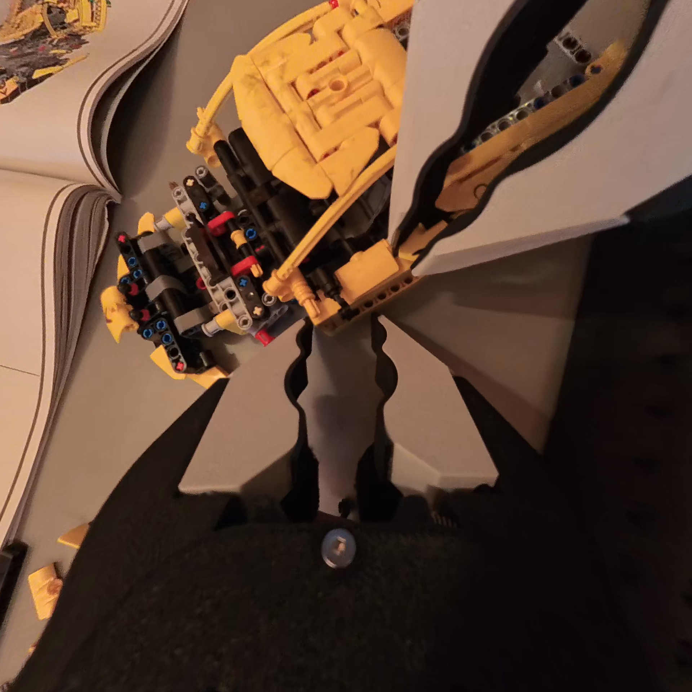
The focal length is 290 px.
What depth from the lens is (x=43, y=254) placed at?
0.157 meters

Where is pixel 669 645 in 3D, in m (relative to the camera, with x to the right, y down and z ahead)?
(0.120, 0.111, 0.107)

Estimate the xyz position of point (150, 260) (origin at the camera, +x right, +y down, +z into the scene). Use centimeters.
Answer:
(-9.8, -4.3, 14.6)

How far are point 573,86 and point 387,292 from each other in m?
0.102

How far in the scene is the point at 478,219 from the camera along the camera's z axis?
3.00 inches

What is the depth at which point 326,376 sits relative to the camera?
0.515 feet

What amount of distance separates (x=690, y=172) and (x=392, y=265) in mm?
79

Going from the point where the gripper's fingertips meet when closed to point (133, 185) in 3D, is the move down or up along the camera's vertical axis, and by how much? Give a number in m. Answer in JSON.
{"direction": "up", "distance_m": 0.089}

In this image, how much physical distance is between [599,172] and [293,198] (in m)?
0.099

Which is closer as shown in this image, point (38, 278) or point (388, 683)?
point (388, 683)

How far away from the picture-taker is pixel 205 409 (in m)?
0.082

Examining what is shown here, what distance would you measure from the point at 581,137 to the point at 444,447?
0.069 meters

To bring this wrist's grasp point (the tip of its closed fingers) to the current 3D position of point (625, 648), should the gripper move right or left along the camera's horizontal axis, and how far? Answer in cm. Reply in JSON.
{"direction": "right", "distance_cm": 4.1}

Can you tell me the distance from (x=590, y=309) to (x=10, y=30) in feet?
1.376

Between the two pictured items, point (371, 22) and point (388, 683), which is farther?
point (371, 22)

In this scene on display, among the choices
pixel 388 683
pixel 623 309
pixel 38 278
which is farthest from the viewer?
pixel 38 278

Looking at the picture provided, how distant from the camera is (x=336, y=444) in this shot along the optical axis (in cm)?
15.2

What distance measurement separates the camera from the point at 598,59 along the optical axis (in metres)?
0.109

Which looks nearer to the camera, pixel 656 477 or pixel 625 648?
pixel 625 648

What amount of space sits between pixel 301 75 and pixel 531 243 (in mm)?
96

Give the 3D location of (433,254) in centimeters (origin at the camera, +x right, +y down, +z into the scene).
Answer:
(2.8, -2.9, 9.2)

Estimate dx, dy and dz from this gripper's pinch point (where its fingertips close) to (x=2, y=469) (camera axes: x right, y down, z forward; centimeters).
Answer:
(-20.0, 8.6, 1.6)

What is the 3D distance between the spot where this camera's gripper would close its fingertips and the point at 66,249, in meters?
0.161

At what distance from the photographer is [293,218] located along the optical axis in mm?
117

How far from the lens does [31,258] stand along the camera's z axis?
0.159 metres

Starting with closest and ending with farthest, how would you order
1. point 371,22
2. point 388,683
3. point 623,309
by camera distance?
point 388,683, point 371,22, point 623,309

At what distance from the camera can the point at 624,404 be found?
0.121 metres
